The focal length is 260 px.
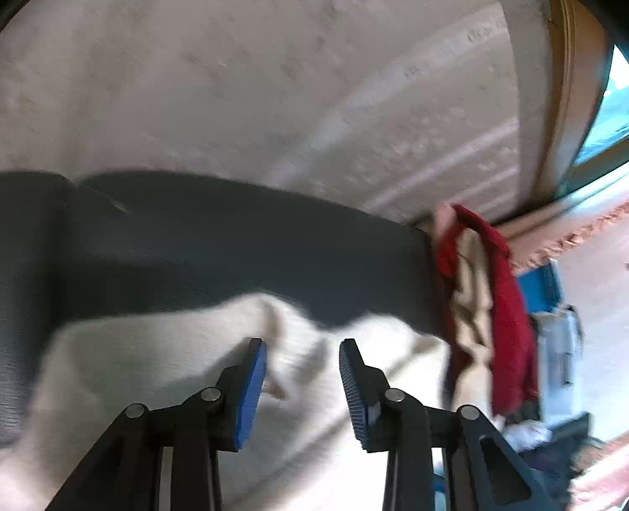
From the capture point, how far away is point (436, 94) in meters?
0.192

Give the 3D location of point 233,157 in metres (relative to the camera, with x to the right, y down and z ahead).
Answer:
(-0.071, -0.088, 0.211)

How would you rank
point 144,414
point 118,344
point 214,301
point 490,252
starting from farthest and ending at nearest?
1. point 490,252
2. point 214,301
3. point 118,344
4. point 144,414

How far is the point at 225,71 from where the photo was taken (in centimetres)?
13.0

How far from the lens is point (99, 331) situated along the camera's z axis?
0.077 m

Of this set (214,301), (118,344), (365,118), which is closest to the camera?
(118,344)

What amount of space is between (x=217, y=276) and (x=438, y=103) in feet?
0.823

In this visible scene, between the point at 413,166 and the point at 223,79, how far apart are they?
25.7 centimetres

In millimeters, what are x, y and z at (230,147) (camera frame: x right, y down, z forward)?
(-71, -93, 199)

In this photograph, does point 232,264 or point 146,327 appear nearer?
point 146,327

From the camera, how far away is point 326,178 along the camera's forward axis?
0.290m

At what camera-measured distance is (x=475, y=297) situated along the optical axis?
1.133 feet

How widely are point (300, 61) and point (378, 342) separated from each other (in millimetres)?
215

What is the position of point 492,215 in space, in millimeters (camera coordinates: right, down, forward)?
(507, -121, 608)

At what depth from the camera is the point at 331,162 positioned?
26.6 centimetres

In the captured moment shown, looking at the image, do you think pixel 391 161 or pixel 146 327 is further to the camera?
pixel 391 161

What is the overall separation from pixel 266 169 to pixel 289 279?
5.03 inches

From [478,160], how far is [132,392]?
1.525 feet

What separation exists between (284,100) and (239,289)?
0.466ft

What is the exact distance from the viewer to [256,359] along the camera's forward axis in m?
0.102

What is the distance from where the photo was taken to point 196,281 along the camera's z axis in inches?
4.83

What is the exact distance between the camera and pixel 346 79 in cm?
16.6
